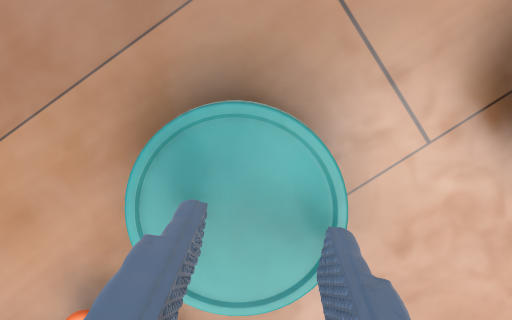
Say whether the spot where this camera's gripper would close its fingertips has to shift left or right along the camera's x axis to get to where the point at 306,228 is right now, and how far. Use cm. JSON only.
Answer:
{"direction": "right", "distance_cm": 2.1}

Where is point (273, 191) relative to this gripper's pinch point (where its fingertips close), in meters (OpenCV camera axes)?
(0.005, -0.020, 0.016)

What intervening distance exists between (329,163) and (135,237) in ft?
0.318

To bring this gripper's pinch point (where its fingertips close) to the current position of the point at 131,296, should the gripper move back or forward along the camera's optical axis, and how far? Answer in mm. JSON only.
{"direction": "back", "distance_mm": 87}

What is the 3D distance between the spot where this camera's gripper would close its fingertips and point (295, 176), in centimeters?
3.4

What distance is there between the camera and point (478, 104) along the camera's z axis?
0.269 metres

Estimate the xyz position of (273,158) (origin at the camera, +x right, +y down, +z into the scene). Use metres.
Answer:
(0.008, -0.001, 0.219)

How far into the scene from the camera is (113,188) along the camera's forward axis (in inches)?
11.23

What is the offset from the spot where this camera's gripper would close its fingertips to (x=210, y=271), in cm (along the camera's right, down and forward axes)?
(-2.5, 1.9, 2.6)

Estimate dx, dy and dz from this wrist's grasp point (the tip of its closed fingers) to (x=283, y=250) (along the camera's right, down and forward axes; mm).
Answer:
(10, 9, 22)

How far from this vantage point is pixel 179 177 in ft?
0.727

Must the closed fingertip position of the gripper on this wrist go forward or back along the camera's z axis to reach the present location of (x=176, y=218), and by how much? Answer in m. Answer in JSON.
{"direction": "back", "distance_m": 0.027}

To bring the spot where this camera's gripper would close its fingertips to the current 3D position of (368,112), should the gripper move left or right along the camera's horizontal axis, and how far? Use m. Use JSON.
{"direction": "right", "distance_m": 0.060}

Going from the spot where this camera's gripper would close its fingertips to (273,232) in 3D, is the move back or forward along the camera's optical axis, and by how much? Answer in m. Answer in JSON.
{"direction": "forward", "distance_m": 0.021}

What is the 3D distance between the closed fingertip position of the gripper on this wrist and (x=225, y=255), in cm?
3.2

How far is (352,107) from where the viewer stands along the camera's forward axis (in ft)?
0.889

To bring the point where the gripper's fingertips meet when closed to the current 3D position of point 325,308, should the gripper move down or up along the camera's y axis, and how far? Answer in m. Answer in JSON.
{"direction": "down", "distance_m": 0.020}

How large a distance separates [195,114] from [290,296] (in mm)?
97

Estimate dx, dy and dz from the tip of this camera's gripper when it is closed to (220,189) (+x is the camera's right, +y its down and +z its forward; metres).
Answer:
(-0.019, -0.021, 0.017)

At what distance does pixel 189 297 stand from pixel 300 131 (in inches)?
3.79
